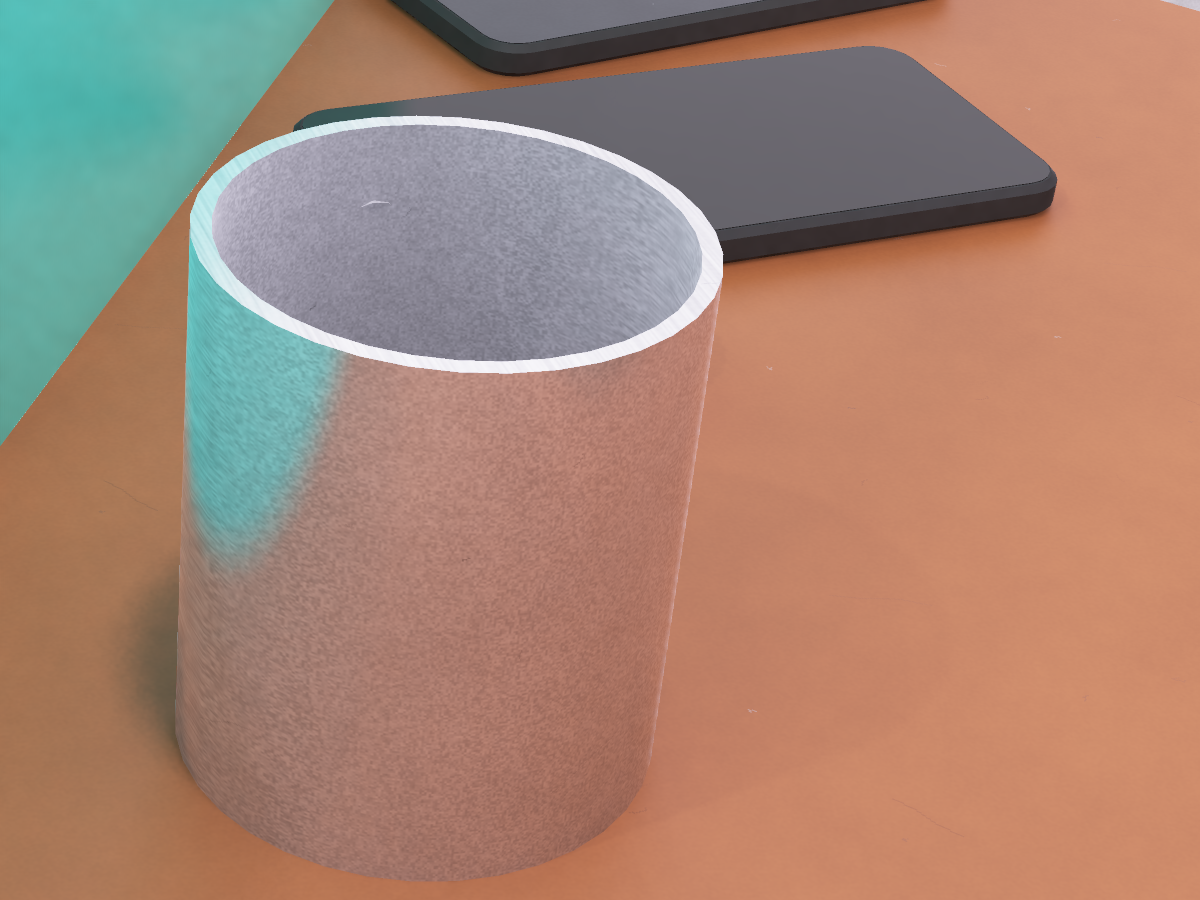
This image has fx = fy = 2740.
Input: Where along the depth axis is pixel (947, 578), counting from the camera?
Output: 48.1 centimetres
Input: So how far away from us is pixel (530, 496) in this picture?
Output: 36.7 centimetres
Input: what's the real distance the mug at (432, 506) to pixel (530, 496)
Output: 1.3 centimetres
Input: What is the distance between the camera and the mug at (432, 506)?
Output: 36.5 centimetres
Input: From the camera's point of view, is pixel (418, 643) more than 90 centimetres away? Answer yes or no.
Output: no
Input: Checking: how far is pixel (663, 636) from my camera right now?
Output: 40.8 centimetres
